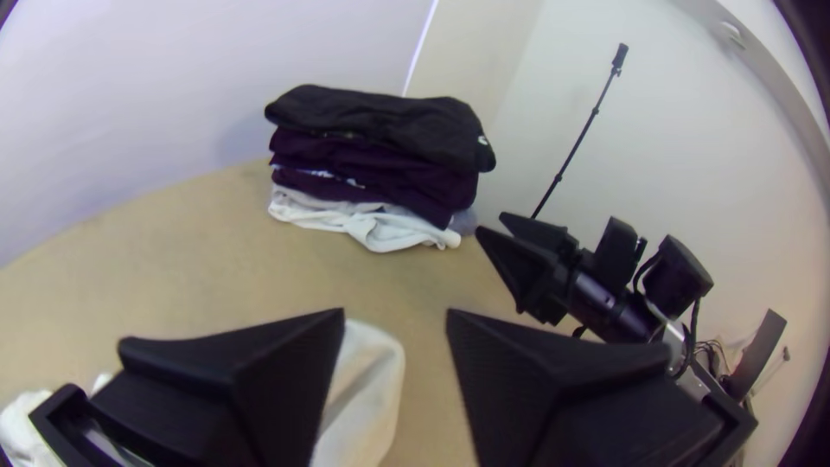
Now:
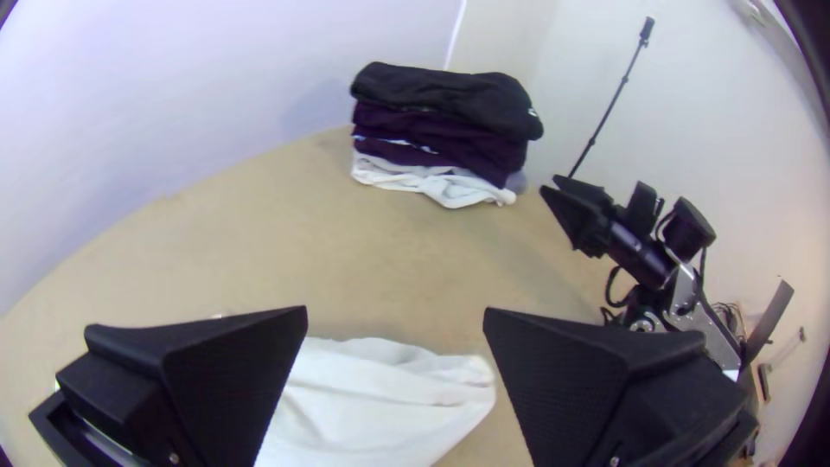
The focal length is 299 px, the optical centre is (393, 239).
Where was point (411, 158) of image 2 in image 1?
[334, 192]
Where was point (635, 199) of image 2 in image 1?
[606, 241]
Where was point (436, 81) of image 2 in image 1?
[368, 104]
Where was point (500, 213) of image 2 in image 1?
[440, 258]
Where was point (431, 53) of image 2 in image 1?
[387, 79]
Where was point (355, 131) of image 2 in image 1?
[273, 161]
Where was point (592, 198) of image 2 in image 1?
[548, 243]
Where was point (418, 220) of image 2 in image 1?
[336, 265]
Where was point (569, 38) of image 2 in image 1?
[538, 71]
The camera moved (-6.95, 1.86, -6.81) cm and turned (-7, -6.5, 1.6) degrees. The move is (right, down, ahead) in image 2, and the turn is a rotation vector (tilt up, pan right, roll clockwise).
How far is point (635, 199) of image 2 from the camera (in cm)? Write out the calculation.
In image 1: (606, 241)
Lens distortion: too large to triangulate
Estimated depth ~ 26.7 cm
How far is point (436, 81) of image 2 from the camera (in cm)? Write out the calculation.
In image 1: (368, 104)
Lens distortion: too large to triangulate
Estimated depth ~ 44.8 cm
